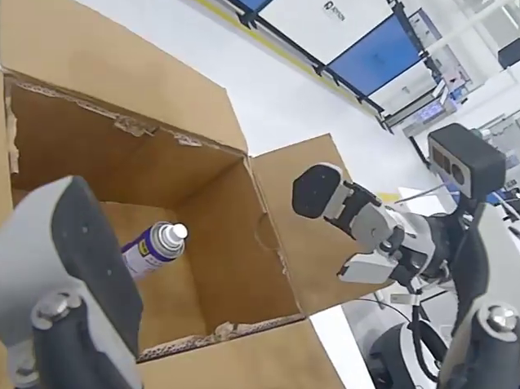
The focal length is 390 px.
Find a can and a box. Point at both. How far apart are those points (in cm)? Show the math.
Can: pixel (153, 248), depth ≈ 41.8 cm
Box: pixel (121, 141), depth ≈ 41.2 cm
Gap in the image plane ≈ 12.0 cm
Depth gap = 41.8 − 41.2 = 0.6 cm
Distance = √(gap in the image plane² + depth gap²) = √(12.0² + 0.6²) = 12.0 cm
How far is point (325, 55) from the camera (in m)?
4.008
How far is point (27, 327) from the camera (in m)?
0.079
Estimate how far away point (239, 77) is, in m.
2.640
